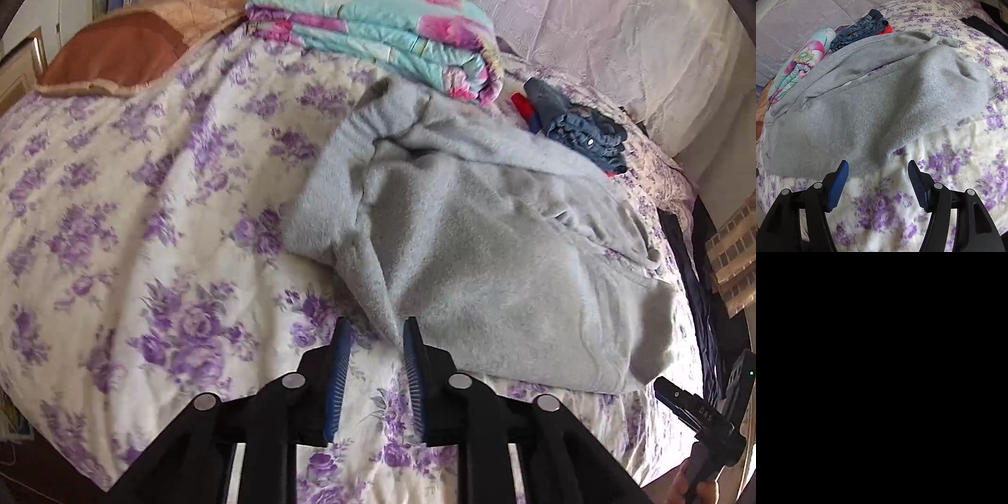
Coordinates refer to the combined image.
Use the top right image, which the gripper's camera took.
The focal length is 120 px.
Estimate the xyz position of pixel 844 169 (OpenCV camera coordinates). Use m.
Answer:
(-0.034, 0.039, 0.100)

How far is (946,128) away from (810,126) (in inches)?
9.87

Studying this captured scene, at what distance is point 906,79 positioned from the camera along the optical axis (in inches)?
7.51

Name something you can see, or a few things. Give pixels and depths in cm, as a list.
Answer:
- pants (878, 101): 19.7 cm

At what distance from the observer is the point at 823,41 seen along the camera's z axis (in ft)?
1.485

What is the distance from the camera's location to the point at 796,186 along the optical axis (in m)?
0.167

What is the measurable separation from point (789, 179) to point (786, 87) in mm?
489

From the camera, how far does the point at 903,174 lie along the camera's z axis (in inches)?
5.12

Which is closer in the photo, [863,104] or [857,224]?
[857,224]

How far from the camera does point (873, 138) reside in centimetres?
16.8

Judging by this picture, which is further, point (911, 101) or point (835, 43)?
point (835, 43)

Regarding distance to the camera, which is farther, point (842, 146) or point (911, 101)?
point (842, 146)

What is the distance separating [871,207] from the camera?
0.122 meters

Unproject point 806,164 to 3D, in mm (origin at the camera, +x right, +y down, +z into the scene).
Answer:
(-144, 71, 188)

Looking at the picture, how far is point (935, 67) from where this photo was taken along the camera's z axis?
16.6cm

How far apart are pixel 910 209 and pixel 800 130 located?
264 millimetres

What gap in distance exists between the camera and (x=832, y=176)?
0.084 meters

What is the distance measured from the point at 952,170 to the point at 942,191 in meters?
0.062
